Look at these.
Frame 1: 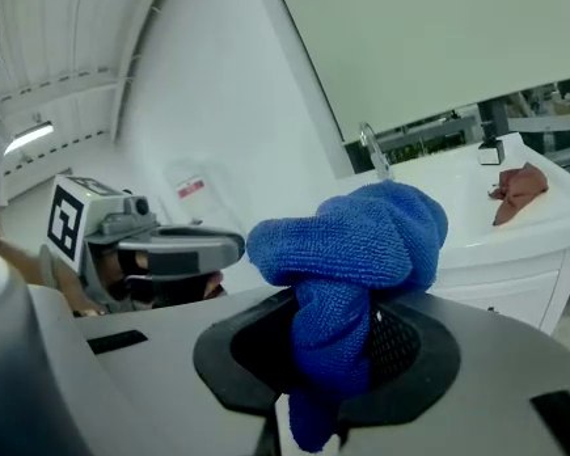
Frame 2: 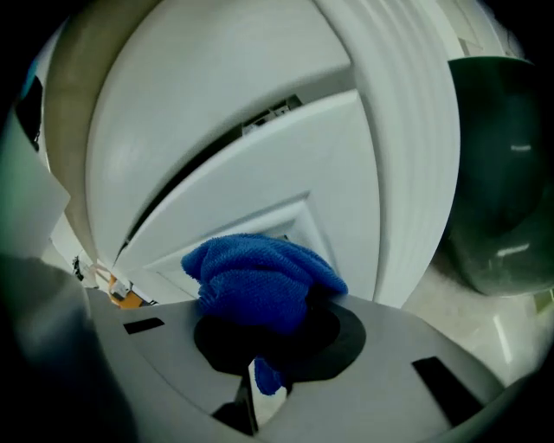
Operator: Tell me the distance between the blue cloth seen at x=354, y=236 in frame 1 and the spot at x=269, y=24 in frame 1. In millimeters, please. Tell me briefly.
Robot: Roughly 1055 mm in a straight line.
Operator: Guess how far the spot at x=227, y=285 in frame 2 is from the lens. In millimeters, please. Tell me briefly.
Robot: The depth is 61 mm.
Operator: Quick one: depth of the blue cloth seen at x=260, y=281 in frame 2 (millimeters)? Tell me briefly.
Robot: The depth is 64 mm.
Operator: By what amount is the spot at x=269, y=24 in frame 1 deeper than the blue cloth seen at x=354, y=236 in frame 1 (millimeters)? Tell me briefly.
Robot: 531 mm farther.
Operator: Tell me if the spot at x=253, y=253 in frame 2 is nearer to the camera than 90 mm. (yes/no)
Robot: yes
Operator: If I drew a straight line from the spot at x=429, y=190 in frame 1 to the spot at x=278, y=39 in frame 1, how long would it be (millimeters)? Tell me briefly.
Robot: Estimated: 884 mm.
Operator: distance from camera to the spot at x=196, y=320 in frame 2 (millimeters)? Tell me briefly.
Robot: 49 mm or so.
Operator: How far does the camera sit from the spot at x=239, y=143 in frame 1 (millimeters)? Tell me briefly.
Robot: 1085 mm or so.
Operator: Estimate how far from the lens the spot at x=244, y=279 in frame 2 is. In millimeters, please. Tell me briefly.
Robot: 63 mm from the camera.
